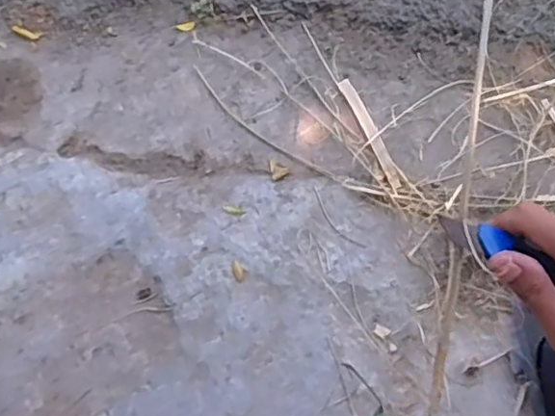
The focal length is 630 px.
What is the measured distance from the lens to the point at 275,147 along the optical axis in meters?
1.24

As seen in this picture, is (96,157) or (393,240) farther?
(96,157)

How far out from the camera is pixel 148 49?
4.594ft

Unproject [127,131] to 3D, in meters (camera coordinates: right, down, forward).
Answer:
(-0.295, -0.158, 1.310)

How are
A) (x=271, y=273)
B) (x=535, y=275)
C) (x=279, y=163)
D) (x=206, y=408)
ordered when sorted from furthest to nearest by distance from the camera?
1. (x=279, y=163)
2. (x=271, y=273)
3. (x=206, y=408)
4. (x=535, y=275)

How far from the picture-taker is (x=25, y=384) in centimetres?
107.6

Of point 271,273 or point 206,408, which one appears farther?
point 271,273

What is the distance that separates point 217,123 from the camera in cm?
128.4

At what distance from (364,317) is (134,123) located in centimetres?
61.8

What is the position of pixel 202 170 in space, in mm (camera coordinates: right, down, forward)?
(-139, -75, 1240)

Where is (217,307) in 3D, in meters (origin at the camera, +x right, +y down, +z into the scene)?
(-0.093, 0.158, 1.086)

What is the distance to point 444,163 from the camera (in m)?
1.14

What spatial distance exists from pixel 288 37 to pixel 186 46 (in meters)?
0.22

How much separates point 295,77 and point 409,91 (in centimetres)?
23.8

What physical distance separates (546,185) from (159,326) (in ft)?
2.35

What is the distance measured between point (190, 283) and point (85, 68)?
1.888 ft

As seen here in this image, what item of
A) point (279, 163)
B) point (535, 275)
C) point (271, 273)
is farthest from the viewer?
point (279, 163)

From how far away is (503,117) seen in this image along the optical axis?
46.29 inches

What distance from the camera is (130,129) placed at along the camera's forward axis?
1.31 meters

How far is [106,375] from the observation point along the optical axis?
106.3 centimetres

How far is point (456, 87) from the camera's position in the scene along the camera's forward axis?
1.23 metres

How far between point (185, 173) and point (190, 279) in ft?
0.73

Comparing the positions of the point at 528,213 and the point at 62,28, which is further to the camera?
the point at 62,28
